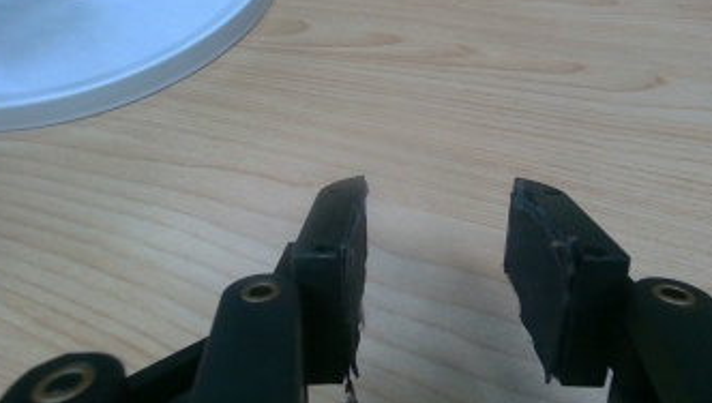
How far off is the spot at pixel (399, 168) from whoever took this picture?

about 6.8 inches

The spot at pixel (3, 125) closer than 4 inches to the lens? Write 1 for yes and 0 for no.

0

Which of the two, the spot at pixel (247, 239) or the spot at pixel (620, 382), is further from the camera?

the spot at pixel (247, 239)

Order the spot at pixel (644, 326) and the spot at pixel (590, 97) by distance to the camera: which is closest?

the spot at pixel (644, 326)

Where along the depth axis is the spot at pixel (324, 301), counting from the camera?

about 3.0 inches

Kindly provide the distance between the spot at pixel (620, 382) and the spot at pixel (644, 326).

about 0.4 inches

